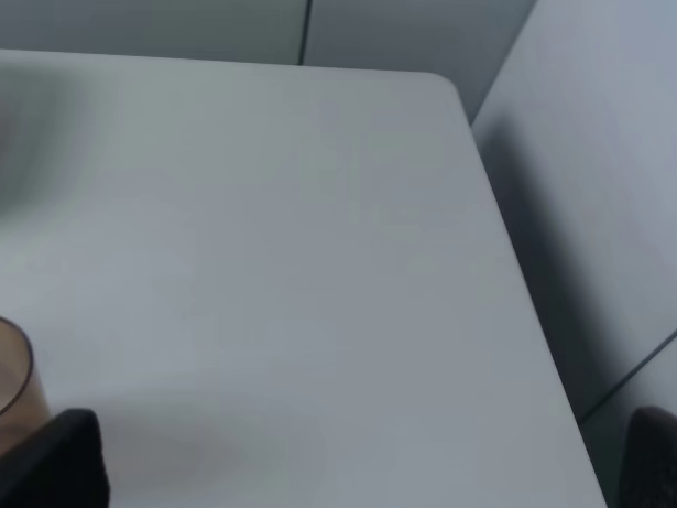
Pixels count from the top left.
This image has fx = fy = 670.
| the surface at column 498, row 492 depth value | 43 cm |
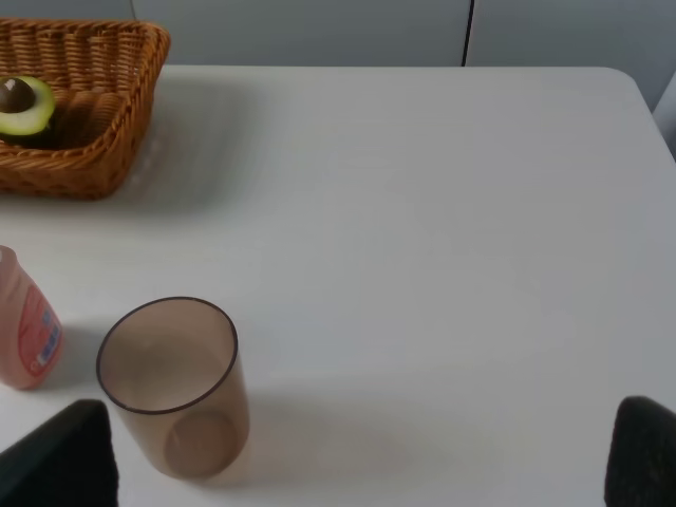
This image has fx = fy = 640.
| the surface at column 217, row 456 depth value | 36 cm |
